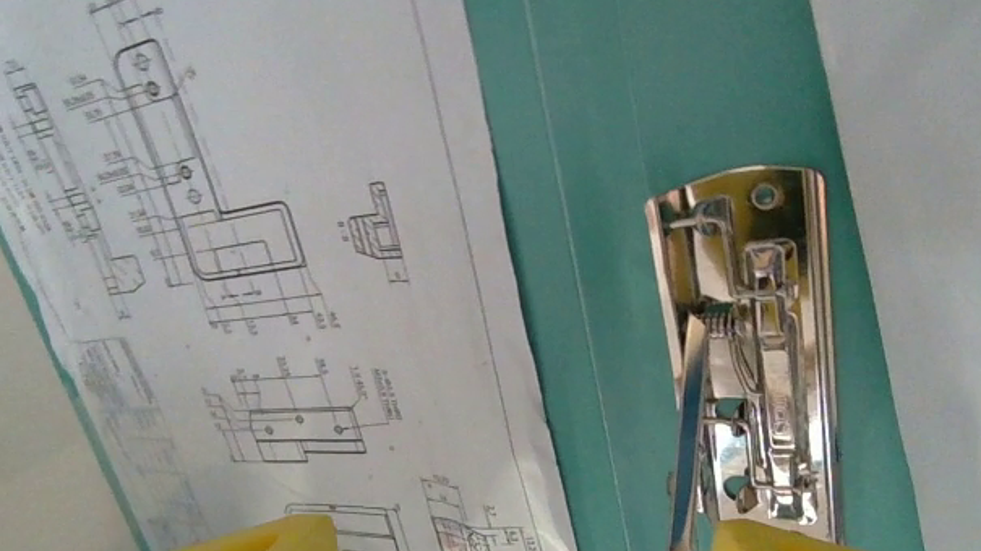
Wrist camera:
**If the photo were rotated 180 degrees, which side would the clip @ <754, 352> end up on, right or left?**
Left.

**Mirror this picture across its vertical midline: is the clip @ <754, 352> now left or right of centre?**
Left.

